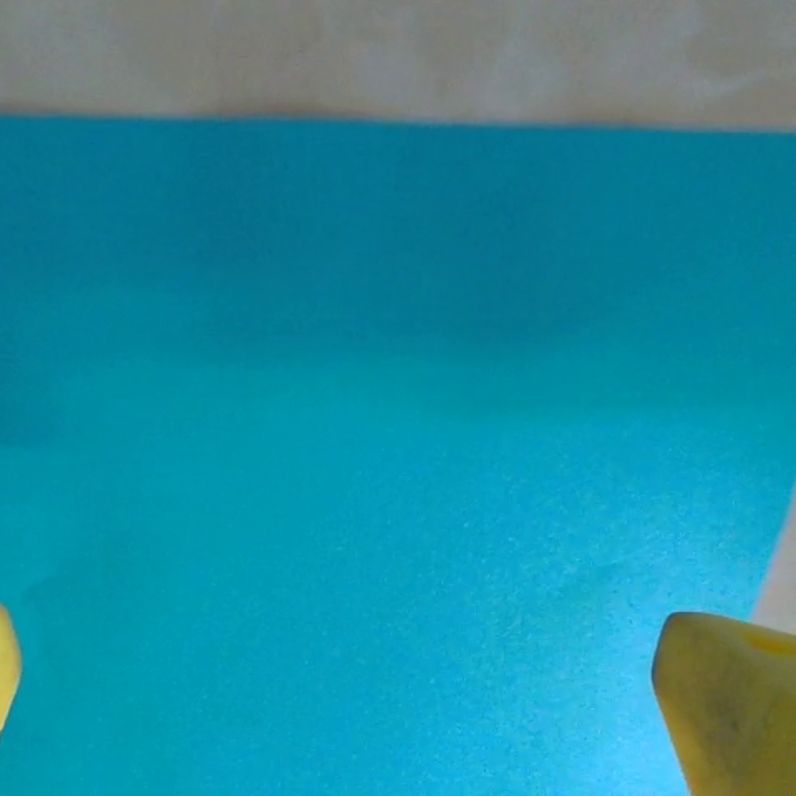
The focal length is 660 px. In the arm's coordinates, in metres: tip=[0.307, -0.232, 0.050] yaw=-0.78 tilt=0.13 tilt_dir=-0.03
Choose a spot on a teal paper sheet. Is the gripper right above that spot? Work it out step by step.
Teal paper sheet: pixel (339, 443)
Where the gripper would land: (318, 511)
Gap right in the picture ≈ 0.004 m
Gap up in the picture ≈ 0.015 m
Picture right, in the arm's axes = (cos(yaw), sin(yaw)) = (cos(-0.78), sin(-0.78)) = (0.711, -0.703)
Picture up, in the arm's axes = (-sin(yaw), cos(yaw)) = (0.703, 0.711)
Move = gap right × picture right + gap up × picture up = 0.004 × (0.711, -0.703) + 0.015 × (0.703, 0.711) = (0.013, 0.008) m
New position = tip + move = (0.307, -0.232) + (0.013, 0.008) = (0.320, -0.224) m
Distance to move = √(0.013² + 0.008²) = 0.015 m
Lined up (within 0.02 m)? 0.015 < 0.02, so yes
